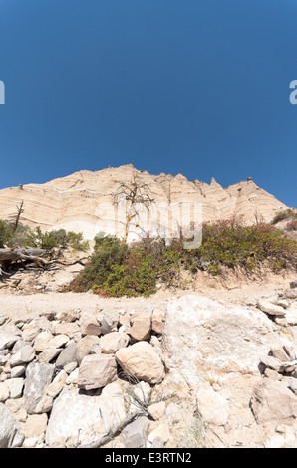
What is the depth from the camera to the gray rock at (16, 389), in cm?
254.1
